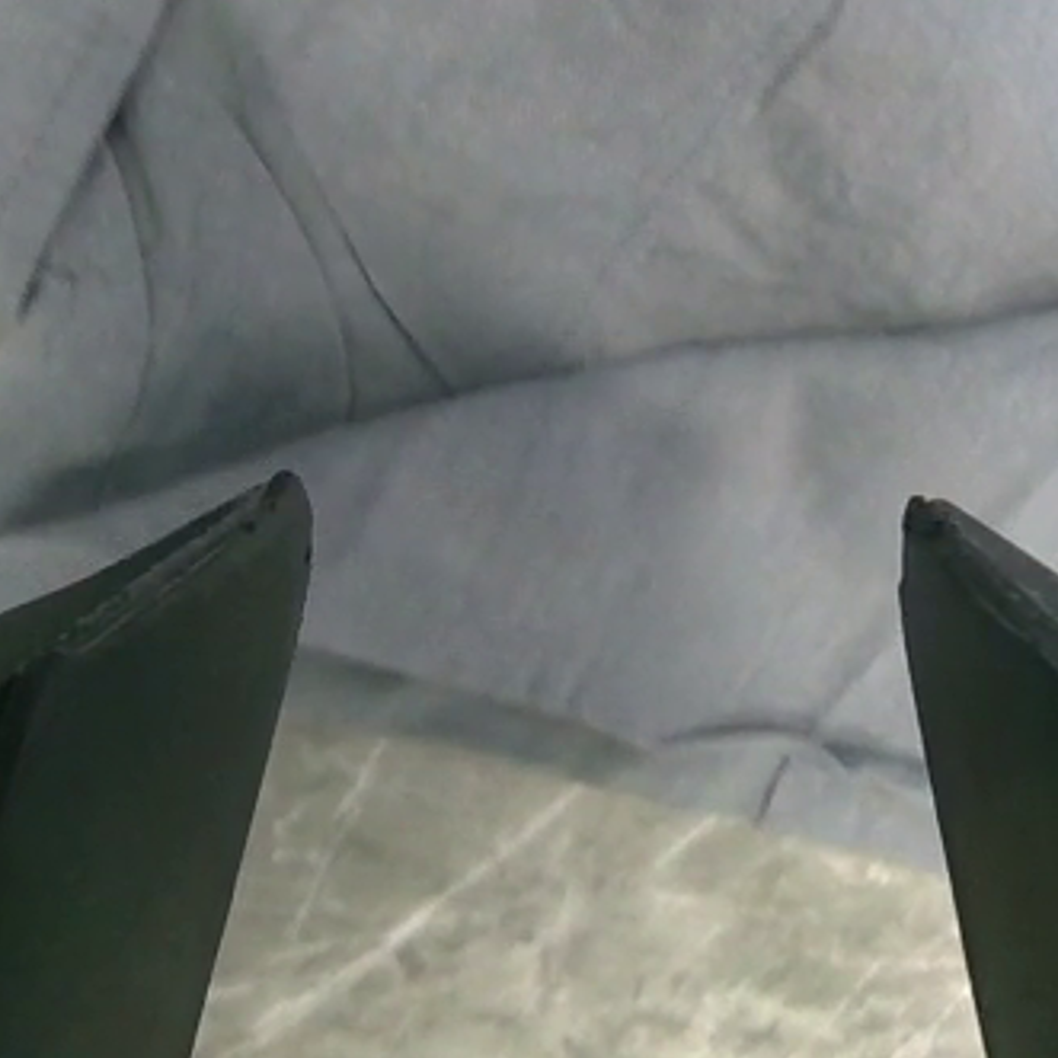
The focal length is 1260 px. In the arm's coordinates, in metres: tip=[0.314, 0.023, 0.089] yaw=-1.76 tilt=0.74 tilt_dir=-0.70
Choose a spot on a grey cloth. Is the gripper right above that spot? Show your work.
Grey cloth: pixel (637, 87)
Going straight down, the gripper lands at: (444, 373)
Error right in the picture ≈ 0.032 m
Error up in the picture ≈ 0.048 m
Picture right, in the arm's axes = (cos(yaw), sin(yaw)) = (cos(-1.76), sin(-1.76)) = (-0.188, -0.982)
Picture up, in the arm's axes = (-sin(yaw), cos(yaw)) = (0.982, -0.188)
Move = error right × picture right + error up × picture up = 0.032 × (-0.188, -0.982) + 0.048 × (0.982, -0.188) = (0.041, -0.040) m
New position = tip + move = (0.314, 0.023) + (0.041, -0.040) = (0.355, -0.017) m
Distance to move = √(0.041² + (-0.040)²) = 0.057 m
Lined up (within 0.02 m)? 0.057 ≥ 0.02, so no
